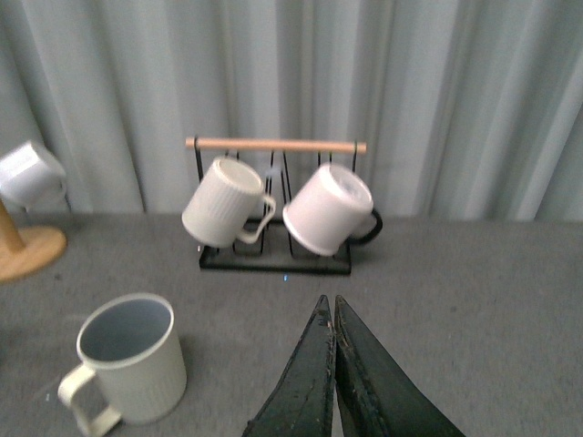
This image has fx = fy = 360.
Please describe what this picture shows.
The picture shows a dark, pointed gripper above a grey surface with a mug standing at the left, two mugs hanging on a black rack with a wooden bar, and another light-coloured mug on a wooden stand at the left edge, in front of a pale curtain-like backdrop.
From the camera's viewpoint, is point (344, 205) closer in than point (276, 239)? Yes or no?
yes
what's the real distance point (344, 91) to the cup at (128, 365)
Report lengths in cm. Answer in a sentence.
My estimate is 48cm.
whats closer to the camera point (99, 69) or the cup at (128, 365)
Answer in a sentence.
The cup at (128, 365) is in front.
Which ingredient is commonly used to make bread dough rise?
Yeast
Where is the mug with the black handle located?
On the black rack
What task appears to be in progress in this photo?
A gripper appears to be moving mugs to or from a drying rack.
